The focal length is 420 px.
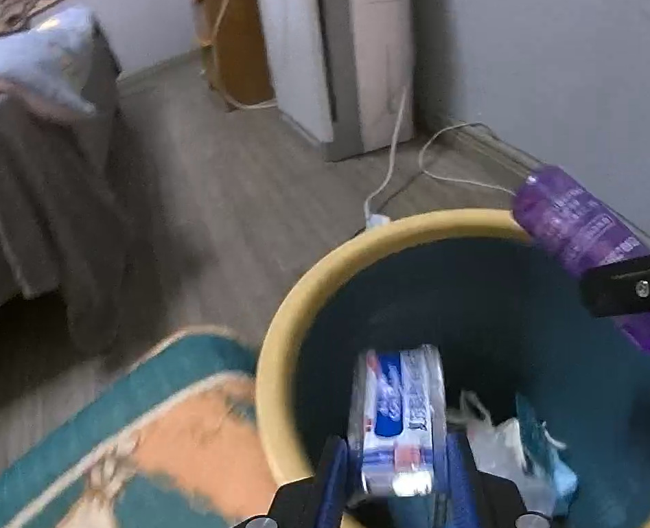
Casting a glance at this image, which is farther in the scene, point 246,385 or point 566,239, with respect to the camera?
point 246,385

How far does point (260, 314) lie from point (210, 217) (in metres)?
0.335

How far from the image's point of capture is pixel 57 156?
0.579 metres

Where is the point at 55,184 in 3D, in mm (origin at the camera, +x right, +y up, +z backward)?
(-425, 143, -560)

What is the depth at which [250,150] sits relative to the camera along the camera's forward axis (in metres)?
1.113

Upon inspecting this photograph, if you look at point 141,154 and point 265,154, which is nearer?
point 265,154

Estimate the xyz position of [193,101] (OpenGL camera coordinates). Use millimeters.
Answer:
(-581, 715, -1682)

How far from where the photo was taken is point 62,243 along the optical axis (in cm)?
56.2

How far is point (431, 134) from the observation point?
0.988 meters

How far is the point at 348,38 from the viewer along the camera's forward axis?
2.634ft

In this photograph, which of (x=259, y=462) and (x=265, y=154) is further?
(x=265, y=154)

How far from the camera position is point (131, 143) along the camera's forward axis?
1442 millimetres

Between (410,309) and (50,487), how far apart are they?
28.8cm

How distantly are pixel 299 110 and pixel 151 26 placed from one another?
226.6 cm

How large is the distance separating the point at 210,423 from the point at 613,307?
8.30 inches

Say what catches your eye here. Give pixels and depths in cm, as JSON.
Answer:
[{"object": "white upright appliance", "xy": [344, 27], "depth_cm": 78.5}, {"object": "sachet", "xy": [399, 419], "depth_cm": 11.4}, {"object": "orange-and-teal quilted cloth", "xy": [173, 439], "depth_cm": 21.9}, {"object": "bin", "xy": [289, 329], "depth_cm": 23.4}, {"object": "mat", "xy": [138, 494], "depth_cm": 19.6}]

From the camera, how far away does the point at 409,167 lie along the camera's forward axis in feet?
2.956

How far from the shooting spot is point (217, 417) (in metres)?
0.227
